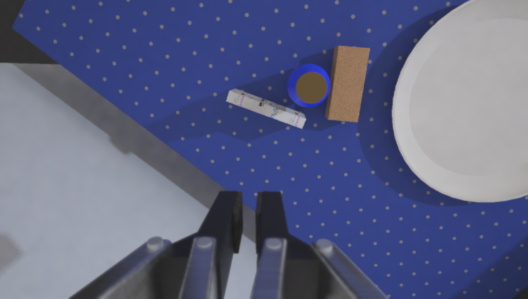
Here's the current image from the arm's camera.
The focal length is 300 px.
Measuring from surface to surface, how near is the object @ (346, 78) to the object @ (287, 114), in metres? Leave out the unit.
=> 0.03
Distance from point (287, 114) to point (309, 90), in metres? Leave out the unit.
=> 0.09
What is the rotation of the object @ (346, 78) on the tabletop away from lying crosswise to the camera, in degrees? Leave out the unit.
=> 85
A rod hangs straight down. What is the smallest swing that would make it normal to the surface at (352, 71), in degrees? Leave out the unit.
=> 0
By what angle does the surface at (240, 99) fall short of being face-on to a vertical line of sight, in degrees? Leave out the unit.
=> 0
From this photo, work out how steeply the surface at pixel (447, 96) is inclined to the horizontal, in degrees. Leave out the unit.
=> 0
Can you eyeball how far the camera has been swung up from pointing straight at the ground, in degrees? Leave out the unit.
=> 15
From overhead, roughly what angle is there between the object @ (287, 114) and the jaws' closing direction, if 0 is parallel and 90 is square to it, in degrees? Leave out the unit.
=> 20
